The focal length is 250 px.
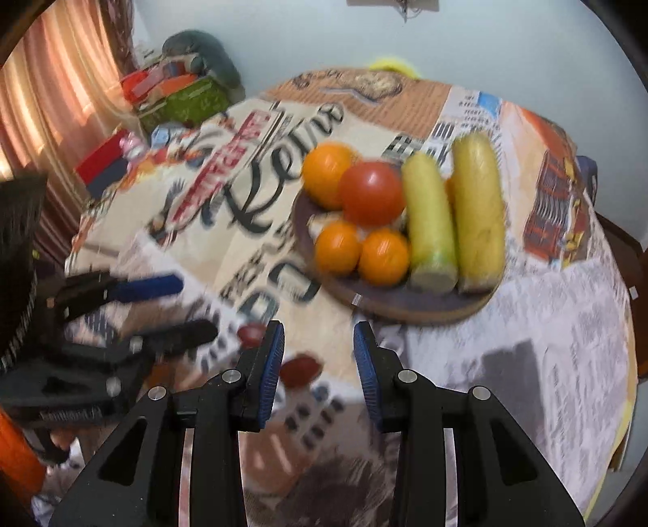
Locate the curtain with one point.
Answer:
[53, 93]

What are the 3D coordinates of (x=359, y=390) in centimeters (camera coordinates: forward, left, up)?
(14.2, -2.6, -7.6)

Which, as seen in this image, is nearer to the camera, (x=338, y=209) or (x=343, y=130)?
(x=338, y=209)

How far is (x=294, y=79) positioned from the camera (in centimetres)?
40.6

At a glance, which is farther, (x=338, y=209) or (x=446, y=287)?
(x=338, y=209)

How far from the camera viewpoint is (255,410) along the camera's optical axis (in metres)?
0.07

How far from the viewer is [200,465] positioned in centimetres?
4.0

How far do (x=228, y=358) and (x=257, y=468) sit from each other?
0.259ft

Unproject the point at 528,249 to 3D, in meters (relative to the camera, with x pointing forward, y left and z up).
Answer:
(0.182, -0.210, 0.019)

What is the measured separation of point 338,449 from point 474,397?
95 mm

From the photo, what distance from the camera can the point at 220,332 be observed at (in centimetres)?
17.2

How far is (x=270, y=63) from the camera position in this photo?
1.02 meters

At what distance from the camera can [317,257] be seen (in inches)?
6.39

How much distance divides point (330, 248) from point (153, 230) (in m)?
0.23

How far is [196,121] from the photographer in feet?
3.69

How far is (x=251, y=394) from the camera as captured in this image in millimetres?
71

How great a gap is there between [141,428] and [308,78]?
0.56 m

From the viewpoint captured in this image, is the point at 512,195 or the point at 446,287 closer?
the point at 446,287
